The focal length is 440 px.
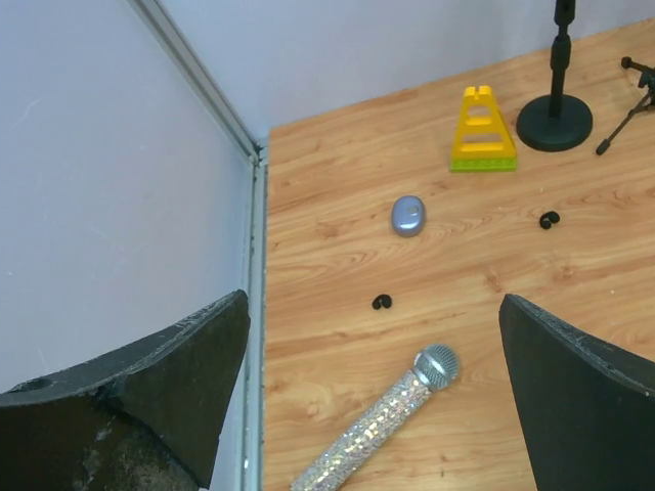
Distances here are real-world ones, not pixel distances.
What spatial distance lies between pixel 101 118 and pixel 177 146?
140mm

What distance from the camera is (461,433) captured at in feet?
1.57

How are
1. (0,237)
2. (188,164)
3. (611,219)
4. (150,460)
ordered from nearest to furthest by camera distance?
(150,460), (0,237), (611,219), (188,164)

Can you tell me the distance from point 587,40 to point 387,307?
58.0 centimetres

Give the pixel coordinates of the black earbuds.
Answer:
[382, 302]

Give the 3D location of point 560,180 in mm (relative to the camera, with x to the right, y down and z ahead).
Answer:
(330, -92, 594)

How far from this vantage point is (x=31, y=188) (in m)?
0.42

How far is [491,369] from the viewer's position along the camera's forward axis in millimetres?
500

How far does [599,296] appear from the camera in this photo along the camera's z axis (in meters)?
0.50

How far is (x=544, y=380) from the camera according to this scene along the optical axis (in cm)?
10.4

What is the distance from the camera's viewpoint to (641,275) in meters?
0.49

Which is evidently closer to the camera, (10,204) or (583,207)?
(10,204)

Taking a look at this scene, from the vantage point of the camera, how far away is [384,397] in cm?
49.3

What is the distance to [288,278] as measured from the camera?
26.44 inches

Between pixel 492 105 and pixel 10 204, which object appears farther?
pixel 492 105

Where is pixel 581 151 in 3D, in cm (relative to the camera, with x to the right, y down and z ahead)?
(36.9, -13.7, 60.5)

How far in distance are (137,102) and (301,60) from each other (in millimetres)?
284

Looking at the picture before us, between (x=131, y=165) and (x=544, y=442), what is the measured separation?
55.8 centimetres
